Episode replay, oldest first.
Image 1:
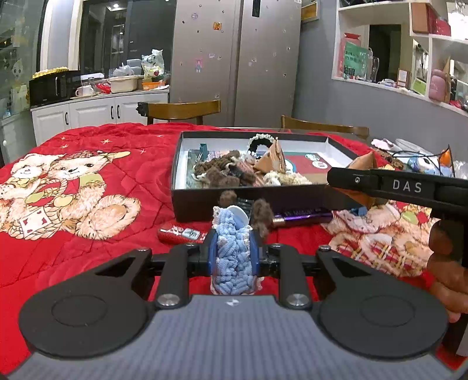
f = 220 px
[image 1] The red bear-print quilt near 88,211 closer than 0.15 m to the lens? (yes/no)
no

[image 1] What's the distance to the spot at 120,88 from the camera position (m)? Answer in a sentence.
The photo places the spot at 120,88 at a depth of 1.55 m.

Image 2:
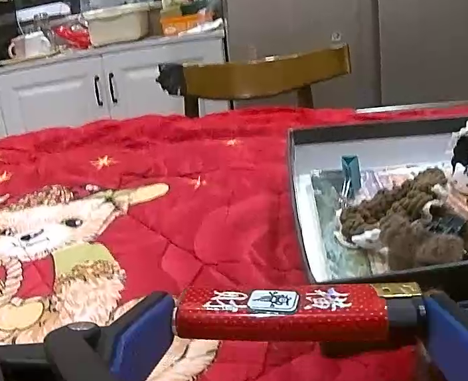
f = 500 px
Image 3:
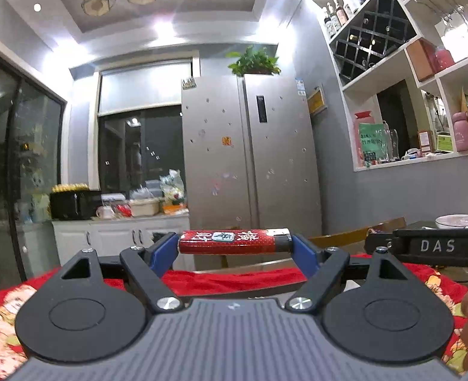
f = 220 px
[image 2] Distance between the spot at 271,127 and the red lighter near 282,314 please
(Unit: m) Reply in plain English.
Straight-line distance, the spot at 271,127 to the red lighter near 282,314: 0.39 m.

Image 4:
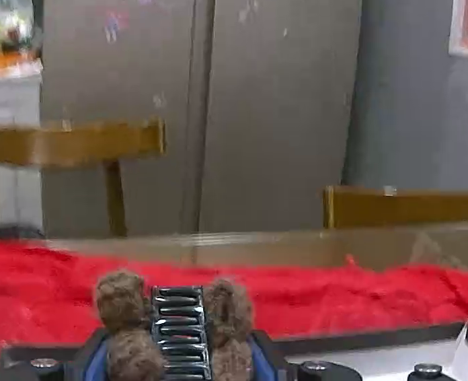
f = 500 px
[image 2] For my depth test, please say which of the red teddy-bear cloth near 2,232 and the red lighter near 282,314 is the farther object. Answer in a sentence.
Between the red lighter near 282,314 and the red teddy-bear cloth near 2,232, the one that lies farther from the camera is the red teddy-bear cloth.

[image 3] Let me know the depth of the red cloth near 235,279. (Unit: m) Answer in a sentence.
The distance between the lens and the red cloth near 235,279 is 0.45 m.

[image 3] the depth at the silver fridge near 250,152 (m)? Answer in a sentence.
In camera coordinates, the silver fridge near 250,152 has a depth of 1.45 m.

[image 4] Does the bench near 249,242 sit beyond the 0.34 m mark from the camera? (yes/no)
yes

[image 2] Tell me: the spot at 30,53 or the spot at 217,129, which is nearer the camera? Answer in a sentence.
Between the spot at 217,129 and the spot at 30,53, the nearer to the camera turns out to be the spot at 217,129.

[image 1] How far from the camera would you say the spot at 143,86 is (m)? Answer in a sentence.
The depth of the spot at 143,86 is 1.67 m.

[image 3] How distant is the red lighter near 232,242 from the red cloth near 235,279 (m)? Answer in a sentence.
A straight line from the red cloth near 235,279 to the red lighter near 232,242 would be 0.34 m long.

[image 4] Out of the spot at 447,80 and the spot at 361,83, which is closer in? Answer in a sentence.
When the spot at 447,80 and the spot at 361,83 are compared by distance to the camera, the closer is the spot at 447,80.

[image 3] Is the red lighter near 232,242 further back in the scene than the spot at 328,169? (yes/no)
no

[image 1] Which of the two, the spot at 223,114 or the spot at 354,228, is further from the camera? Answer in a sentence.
Comparing the spot at 223,114 with the spot at 354,228, the object at greater depth is the spot at 223,114.

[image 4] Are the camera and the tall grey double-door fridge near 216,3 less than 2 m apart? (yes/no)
yes

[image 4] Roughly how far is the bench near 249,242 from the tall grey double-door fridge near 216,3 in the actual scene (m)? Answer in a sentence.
The direct distance between the bench near 249,242 and the tall grey double-door fridge near 216,3 works out to 0.93 m.

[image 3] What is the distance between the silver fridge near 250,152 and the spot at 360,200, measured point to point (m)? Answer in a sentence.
The silver fridge near 250,152 and the spot at 360,200 are 0.76 m apart.

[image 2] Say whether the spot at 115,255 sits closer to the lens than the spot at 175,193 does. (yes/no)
yes

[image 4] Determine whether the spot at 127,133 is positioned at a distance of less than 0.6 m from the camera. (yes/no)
no

